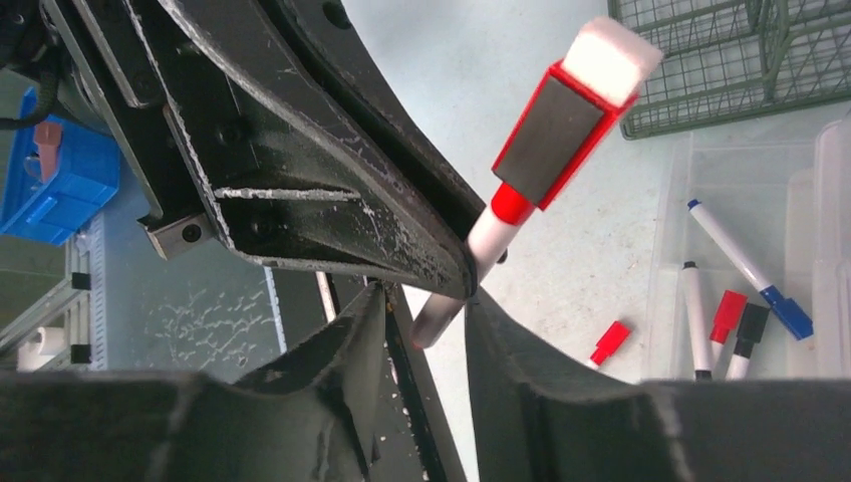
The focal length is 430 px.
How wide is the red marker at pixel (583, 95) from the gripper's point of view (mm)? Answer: 13 millimeters.
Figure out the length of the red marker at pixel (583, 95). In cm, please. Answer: 5 centimeters.
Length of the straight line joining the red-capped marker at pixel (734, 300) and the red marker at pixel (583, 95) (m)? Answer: 0.27 meters.
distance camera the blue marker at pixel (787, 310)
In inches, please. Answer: 10 inches.
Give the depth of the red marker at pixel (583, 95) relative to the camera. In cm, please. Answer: 7 centimeters.
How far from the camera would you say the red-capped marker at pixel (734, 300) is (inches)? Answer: 11 inches.
